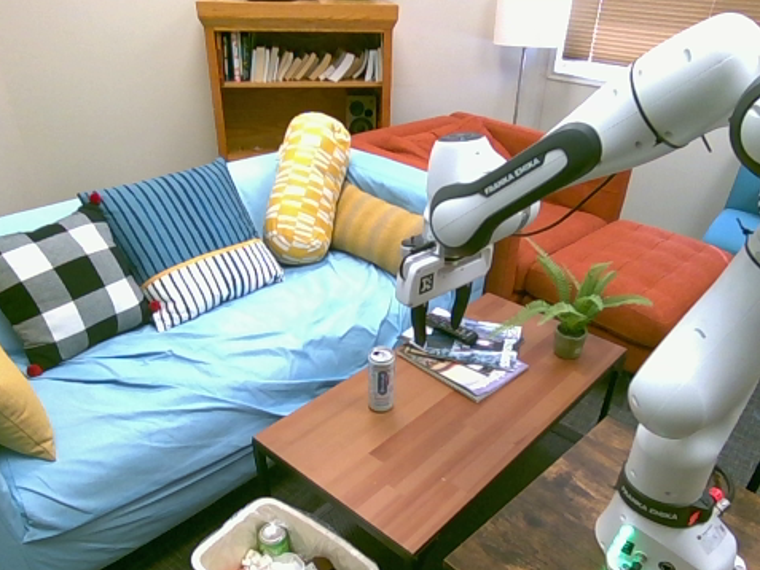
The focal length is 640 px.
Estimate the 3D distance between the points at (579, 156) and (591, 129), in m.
0.031
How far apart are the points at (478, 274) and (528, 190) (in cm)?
33.1
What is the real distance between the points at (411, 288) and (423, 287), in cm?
2.5
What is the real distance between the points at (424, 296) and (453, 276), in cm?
6.7
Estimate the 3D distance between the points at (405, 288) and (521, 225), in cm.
20.2
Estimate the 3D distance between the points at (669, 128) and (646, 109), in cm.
3.3
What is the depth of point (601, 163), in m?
0.725
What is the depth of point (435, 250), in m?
0.994
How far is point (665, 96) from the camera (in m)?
0.662
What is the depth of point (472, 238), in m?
0.835
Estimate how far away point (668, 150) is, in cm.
71.8
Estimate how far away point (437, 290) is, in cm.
103.6
